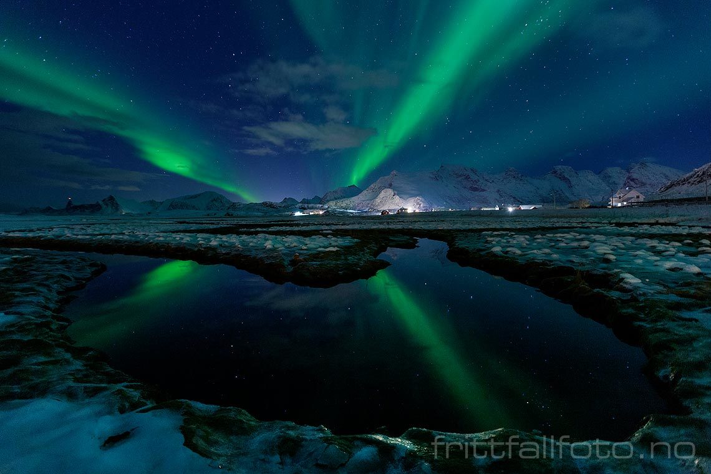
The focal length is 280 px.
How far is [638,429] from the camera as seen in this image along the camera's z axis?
3100 millimetres

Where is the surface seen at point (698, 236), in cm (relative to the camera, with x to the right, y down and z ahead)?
(2007, -2, 1645)

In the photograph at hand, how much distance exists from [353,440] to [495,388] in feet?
8.40

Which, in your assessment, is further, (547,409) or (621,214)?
(621,214)

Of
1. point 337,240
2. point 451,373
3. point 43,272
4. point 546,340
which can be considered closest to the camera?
point 451,373

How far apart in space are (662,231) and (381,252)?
20.6 metres

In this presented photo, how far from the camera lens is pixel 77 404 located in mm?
3186

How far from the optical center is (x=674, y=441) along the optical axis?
273 cm

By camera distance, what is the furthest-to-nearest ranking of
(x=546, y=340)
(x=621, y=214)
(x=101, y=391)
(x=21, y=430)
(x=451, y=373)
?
(x=621, y=214)
(x=546, y=340)
(x=451, y=373)
(x=101, y=391)
(x=21, y=430)

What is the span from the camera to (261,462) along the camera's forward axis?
253 cm

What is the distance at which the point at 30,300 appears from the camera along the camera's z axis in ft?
22.6

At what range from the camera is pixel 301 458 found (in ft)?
8.43

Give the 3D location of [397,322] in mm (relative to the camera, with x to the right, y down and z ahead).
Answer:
(1018, 2058, 6789)

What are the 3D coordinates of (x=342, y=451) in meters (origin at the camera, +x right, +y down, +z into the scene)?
(-0.12, 1.98, 2.59)

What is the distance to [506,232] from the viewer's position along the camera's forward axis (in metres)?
21.8

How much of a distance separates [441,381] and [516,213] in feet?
221

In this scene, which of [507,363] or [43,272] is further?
[43,272]

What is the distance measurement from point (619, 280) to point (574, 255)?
3.97 metres

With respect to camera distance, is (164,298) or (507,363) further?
(164,298)

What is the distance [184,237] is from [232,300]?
1442 cm

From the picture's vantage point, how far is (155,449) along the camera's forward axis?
242 centimetres

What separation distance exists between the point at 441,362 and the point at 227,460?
3658 mm

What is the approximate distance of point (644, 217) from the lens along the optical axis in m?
37.3
